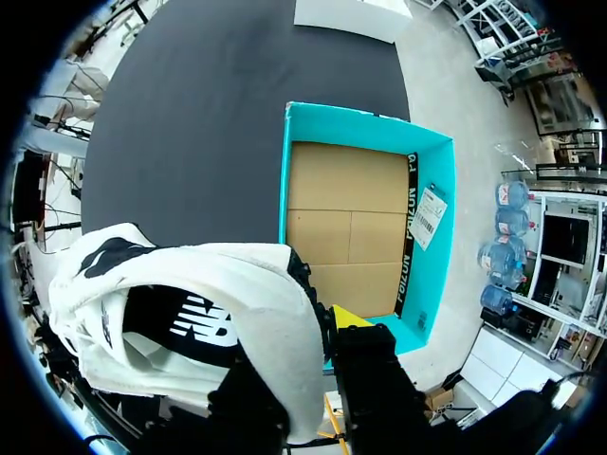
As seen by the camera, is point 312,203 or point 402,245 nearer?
point 312,203

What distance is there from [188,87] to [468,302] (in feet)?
8.327

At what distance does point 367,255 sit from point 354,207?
0.362 ft

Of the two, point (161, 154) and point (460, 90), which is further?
point (460, 90)

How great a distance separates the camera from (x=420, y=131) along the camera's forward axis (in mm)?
263

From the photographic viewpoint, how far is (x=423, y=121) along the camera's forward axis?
1.170 metres

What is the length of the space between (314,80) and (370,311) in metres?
0.564

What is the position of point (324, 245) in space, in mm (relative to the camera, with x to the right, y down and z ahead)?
(14, 26, 408)

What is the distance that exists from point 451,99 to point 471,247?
1428mm

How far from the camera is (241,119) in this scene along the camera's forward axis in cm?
34.7

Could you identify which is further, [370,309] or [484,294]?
[484,294]

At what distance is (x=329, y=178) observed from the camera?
391 mm

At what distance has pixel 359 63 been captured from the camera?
368 millimetres

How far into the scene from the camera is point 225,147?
349 millimetres

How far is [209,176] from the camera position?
352mm

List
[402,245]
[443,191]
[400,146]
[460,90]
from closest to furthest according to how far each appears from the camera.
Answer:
[443,191] < [400,146] < [402,245] < [460,90]

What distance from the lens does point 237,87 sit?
332 millimetres

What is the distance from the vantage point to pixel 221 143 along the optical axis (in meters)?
0.347

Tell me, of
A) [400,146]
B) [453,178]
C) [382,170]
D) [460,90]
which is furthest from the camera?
[460,90]

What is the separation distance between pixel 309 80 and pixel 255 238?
0.377m

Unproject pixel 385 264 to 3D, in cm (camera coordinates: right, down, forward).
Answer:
(15.6, 7.3, 43.7)

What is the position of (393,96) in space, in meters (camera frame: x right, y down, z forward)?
(0.191, -0.349, 0.393)

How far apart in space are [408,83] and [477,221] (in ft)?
4.524
